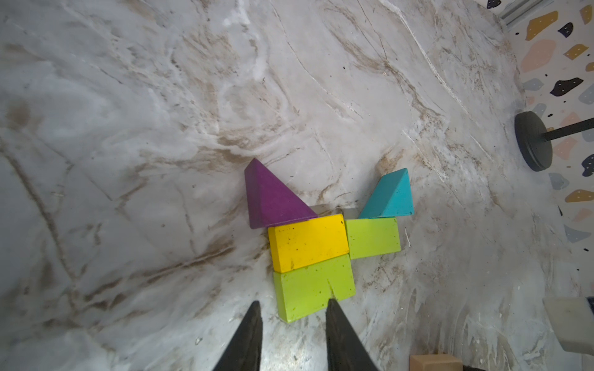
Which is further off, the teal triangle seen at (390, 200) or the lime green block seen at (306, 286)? The teal triangle.
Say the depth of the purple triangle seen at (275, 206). About 13.0 cm.
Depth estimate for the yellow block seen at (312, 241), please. About 15.3 cm.
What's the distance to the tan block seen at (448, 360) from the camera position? About 19.8 cm.
